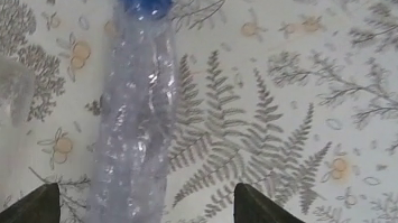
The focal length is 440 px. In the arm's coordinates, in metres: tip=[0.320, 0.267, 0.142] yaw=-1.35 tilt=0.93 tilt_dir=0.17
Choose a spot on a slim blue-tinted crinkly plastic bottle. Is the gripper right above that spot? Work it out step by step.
Slim blue-tinted crinkly plastic bottle: pixel (128, 156)
Going straight down, the gripper lands at: (134, 181)
Gap right in the image ≈ -0.005 m
Gap up in the image ≈ 0.016 m
Image right, in the arm's axes = (cos(yaw), sin(yaw)) = (cos(-1.35), sin(-1.35)) = (0.219, -0.976)
Image up, in the arm's axes = (-sin(yaw), cos(yaw)) = (0.976, 0.219)
Move = gap right * image right + gap up * image up = -0.005 * (0.219, -0.976) + 0.016 * (0.976, 0.219) = (0.015, 0.008) m
Goal = tip + move = (0.320, 0.267) + (0.015, 0.008) = (0.335, 0.275) m
Length of the move = sqrt(0.015^2 + 0.008^2) = 0.017 m
Lined up (within 0.02 m)? 0.017 < 0.02, so yes
